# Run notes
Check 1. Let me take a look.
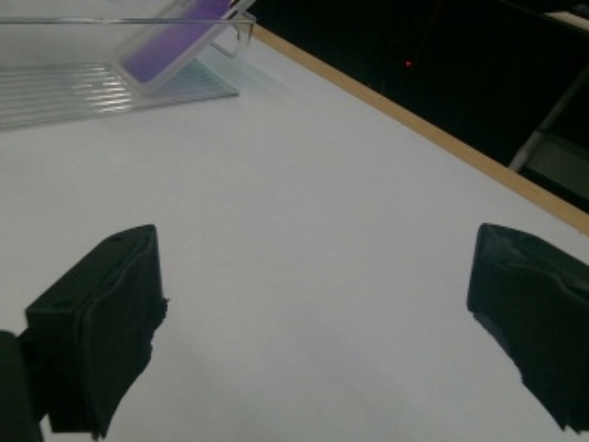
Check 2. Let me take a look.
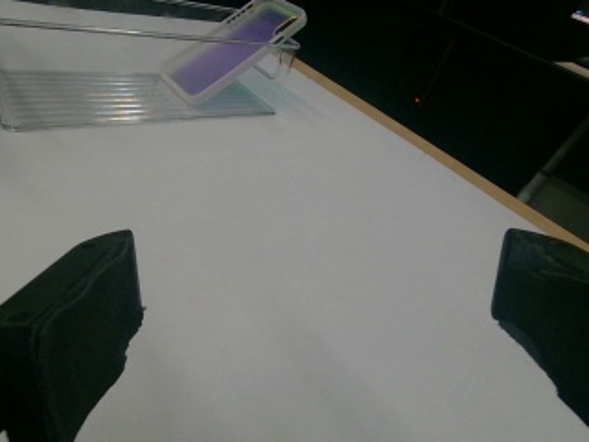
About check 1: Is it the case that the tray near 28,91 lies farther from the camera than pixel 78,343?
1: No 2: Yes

2

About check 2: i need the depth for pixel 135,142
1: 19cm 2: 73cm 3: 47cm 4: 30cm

4

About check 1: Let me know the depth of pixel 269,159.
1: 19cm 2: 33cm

2

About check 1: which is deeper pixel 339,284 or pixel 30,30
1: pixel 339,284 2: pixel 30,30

2

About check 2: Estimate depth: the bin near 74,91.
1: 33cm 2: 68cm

1

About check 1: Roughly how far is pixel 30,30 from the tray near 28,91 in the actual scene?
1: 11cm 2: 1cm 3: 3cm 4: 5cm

4

